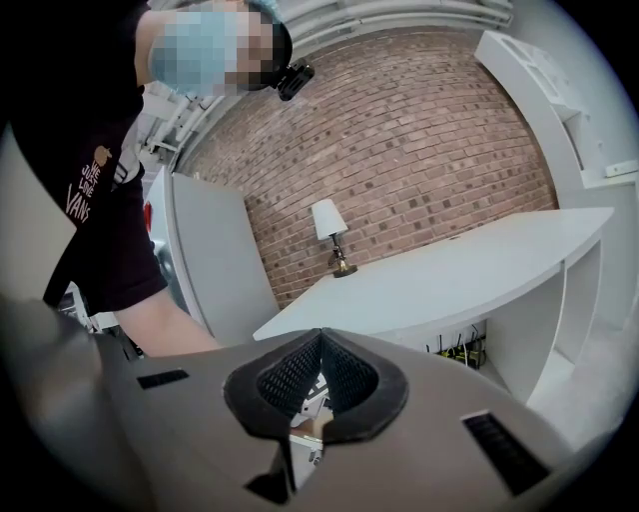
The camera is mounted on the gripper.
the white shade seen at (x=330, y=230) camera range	707 millimeters
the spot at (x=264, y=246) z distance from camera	1072 millimeters
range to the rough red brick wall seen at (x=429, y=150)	630 millimeters
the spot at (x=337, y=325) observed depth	309 millimeters
